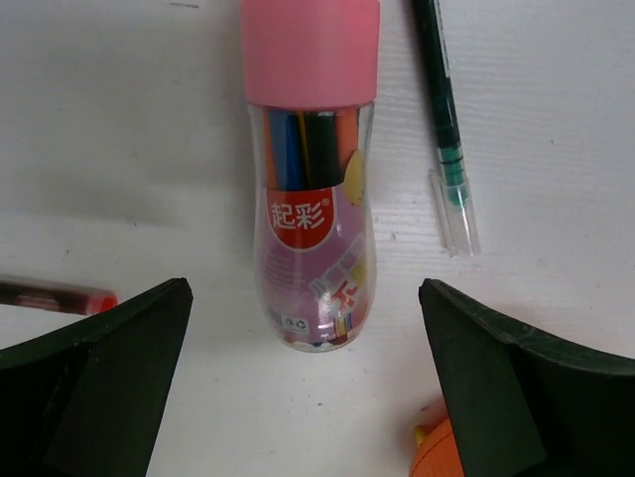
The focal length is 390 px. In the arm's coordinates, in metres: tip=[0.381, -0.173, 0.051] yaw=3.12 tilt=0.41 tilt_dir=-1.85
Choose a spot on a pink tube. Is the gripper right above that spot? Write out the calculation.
Pink tube: pixel (313, 199)
Going straight down, the gripper lands at: (305, 286)
Gap right in the picture ~ 0.003 m
Gap up in the picture ~ 0.039 m
Picture right, in the arm's axes = (cos(yaw), sin(yaw)) = (cos(3.12), sin(3.12)) = (-1.000, 0.022)
Picture up, in the arm's axes = (-sin(yaw), cos(yaw)) = (-0.022, -1.000)
Move = gap right * picture right + gap up * picture up = 0.003 * (-1.000, 0.022) + 0.039 * (-0.022, -1.000) = (-0.004, -0.039) m
New position = tip + move = (0.381, -0.173) + (-0.004, -0.039) = (0.377, -0.212) m
Distance to move = sqrt((-0.004)**2 + (-0.039)**2) = 0.039 m
Lined up (within 0.02 m)? 0.039 >= 0.02, so no
